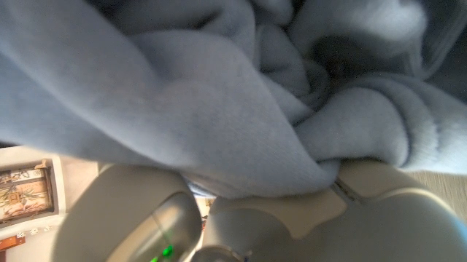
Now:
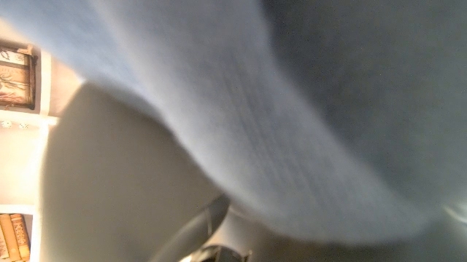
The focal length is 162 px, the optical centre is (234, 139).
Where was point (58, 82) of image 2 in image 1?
[69, 182]
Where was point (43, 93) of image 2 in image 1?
[59, 195]
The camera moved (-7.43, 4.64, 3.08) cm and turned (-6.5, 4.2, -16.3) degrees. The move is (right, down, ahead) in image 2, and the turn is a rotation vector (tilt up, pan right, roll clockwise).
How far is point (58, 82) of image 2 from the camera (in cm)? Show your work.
Same point in image 1: (69, 182)
Lens distortion: small, but non-square pixels can throw off triangulation
Estimated depth ≈ 37.4 cm
